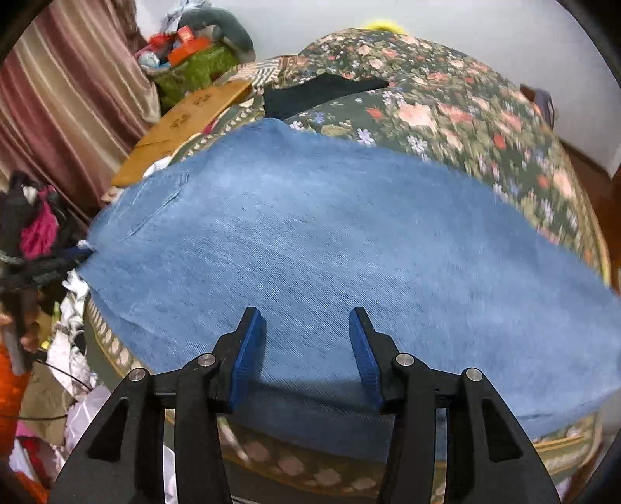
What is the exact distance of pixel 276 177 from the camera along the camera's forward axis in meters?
0.171

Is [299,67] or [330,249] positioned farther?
[299,67]

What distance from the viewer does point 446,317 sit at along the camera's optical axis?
0.366ft

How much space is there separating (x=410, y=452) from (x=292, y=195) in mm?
154

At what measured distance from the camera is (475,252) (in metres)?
0.130

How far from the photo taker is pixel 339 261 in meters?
0.132

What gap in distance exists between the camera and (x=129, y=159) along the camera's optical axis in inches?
22.47

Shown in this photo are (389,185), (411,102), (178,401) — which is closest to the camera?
(178,401)

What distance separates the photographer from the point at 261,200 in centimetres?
16.0

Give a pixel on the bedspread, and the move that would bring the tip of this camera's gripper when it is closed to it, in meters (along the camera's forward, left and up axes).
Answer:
(466, 97), offset (0.161, -0.294, 0.330)

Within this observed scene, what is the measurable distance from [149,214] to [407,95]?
1.153 feet

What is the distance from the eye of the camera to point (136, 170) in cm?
51.8

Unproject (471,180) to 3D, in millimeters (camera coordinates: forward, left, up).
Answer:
(156, -137, 64)

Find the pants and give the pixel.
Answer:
(330, 252)

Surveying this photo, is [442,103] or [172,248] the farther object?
[442,103]

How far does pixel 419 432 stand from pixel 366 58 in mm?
694

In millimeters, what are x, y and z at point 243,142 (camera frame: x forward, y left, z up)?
(212, 61, 114)

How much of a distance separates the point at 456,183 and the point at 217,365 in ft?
0.635

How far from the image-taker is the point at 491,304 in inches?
4.46
